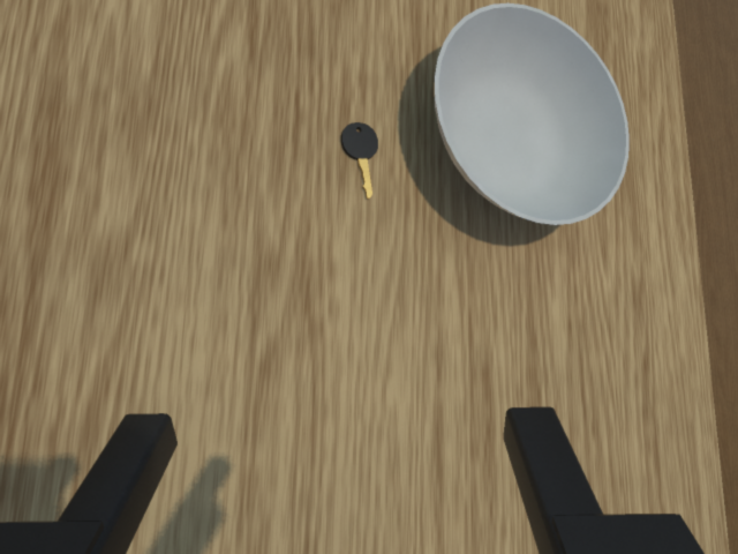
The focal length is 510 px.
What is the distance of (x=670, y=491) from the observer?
403mm

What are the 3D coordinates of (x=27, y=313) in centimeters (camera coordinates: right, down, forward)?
(-18.1, 1.9, 27.2)

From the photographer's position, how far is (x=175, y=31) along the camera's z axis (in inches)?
12.86

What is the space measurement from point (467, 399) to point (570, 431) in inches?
3.52

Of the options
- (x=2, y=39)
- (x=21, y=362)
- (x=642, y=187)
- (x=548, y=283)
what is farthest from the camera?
(x=642, y=187)

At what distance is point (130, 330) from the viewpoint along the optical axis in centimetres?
28.8

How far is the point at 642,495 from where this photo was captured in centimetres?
39.3

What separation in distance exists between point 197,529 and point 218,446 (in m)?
0.044

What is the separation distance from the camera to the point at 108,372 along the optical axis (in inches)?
11.03

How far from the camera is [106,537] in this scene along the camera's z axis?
8.5 centimetres

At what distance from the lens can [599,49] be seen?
1.514ft

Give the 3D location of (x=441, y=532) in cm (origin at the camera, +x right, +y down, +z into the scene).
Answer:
(4.6, 16.5, 33.1)

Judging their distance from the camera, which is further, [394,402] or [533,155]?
[533,155]

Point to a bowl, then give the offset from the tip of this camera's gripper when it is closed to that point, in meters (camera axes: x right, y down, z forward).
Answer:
(531, 114), offset (0.137, -0.163, 0.300)

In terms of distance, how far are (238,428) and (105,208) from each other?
0.485 feet

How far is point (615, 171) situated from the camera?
386 mm

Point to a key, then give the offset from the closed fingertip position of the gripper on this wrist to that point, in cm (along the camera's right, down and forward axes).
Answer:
[360, 149], offset (0.1, -12.0, 24.0)

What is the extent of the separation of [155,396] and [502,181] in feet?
0.924

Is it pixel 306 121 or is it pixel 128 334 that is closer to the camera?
pixel 128 334
